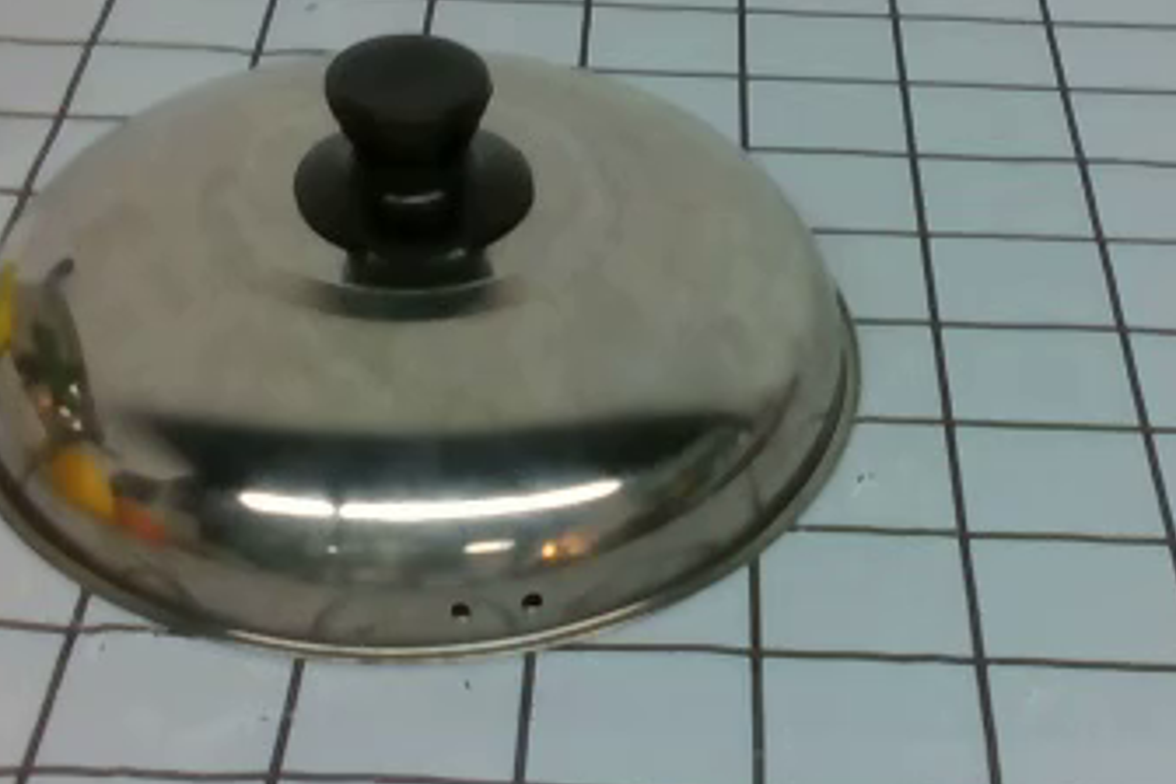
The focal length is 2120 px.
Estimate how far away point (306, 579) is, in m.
0.446
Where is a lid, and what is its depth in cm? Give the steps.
Pixel: (404, 379)
Opposite edges: (363, 651), (466, 51)
Apparent span = √((466 - 363)² + (651 - 51)²) = 609 px
True span ≈ 13.7 cm
Depth = focal length · true span / apparent span = 2120 · 13.7 / 609 = 47.7 cm
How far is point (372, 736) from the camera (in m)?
0.433
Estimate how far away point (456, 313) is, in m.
0.468
